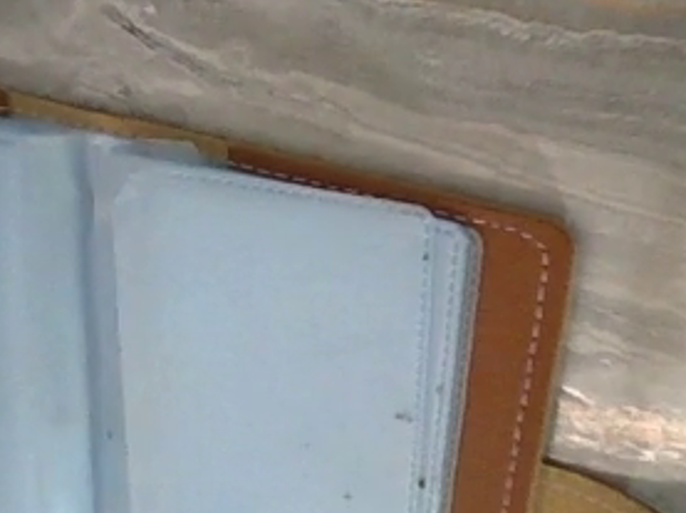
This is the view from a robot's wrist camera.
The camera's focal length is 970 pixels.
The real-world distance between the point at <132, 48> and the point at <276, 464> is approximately seventy-two millimetres.
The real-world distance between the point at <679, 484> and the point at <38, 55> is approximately one hundred twenty-eight millimetres.
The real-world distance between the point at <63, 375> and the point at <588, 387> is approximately ninety millimetres.
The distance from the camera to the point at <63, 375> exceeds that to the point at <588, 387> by thirty millimetres.
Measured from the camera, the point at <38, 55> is one hundred seventy-four millimetres away.
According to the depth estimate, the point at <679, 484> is one hundred forty-four millimetres from the camera.
